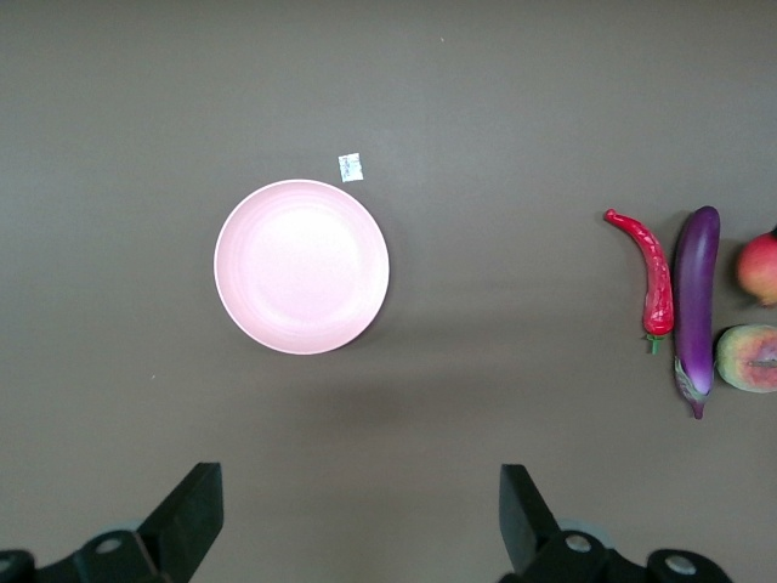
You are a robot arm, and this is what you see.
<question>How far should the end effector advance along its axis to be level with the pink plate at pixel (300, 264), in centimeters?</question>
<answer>39 cm</answer>
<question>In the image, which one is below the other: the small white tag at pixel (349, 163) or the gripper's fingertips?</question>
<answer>the gripper's fingertips</answer>
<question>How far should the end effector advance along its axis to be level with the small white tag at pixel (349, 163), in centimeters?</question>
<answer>39 cm</answer>
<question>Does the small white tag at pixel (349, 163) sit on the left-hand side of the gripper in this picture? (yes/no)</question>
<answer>yes</answer>
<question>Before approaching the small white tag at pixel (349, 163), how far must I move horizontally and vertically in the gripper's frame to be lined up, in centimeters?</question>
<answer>4 cm to the left, 18 cm up</answer>
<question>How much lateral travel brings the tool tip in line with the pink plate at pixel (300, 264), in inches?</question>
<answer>4 in to the left</answer>
